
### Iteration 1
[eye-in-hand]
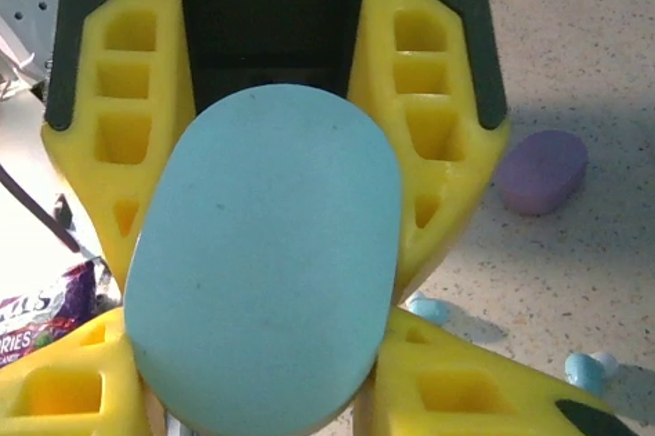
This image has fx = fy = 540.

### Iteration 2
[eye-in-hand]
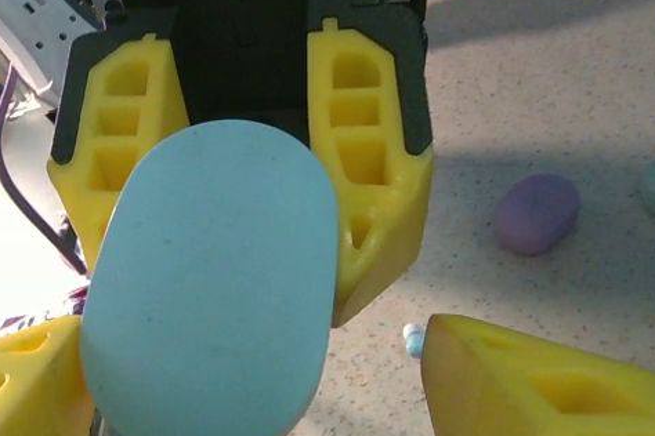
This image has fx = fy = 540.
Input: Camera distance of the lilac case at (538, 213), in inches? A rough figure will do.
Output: Roughly 14 inches.
